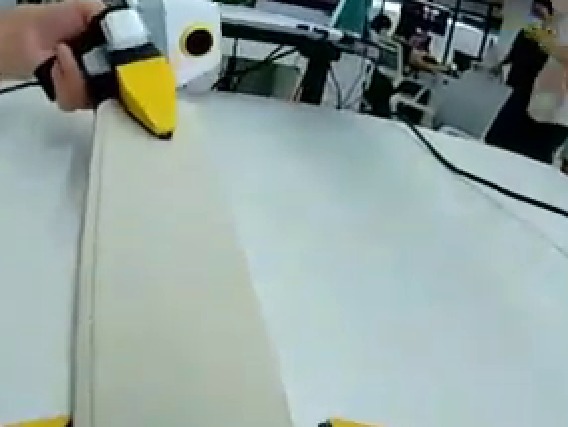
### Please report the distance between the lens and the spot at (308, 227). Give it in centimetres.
I'd estimate 27.6 centimetres.

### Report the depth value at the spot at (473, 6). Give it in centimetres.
472.3 centimetres.

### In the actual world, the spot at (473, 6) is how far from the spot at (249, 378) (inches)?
About 236.2 inches.

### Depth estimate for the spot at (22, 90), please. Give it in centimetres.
41.9 centimetres from the camera.

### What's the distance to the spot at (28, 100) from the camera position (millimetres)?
Estimated at 390 millimetres.

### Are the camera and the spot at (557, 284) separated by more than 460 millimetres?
no

